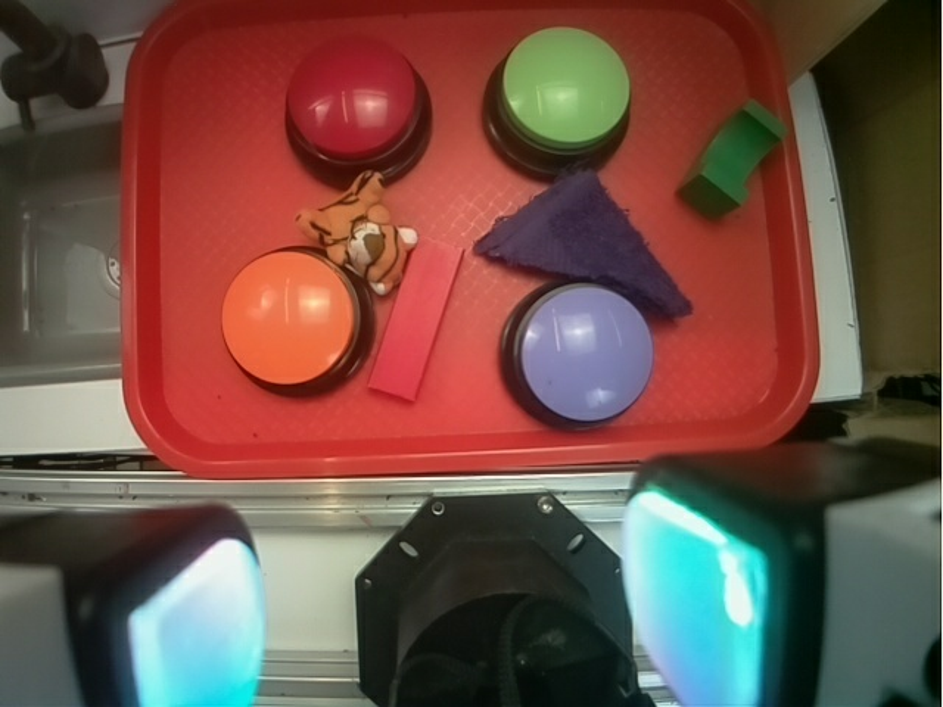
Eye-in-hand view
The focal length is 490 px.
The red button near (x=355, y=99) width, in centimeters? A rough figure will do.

7

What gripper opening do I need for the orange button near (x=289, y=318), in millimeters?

70

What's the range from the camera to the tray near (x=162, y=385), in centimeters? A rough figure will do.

28

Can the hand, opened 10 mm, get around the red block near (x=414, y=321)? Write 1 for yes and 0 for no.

0

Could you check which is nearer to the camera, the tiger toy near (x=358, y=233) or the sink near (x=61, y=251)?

tiger toy

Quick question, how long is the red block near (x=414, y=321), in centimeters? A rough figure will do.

9

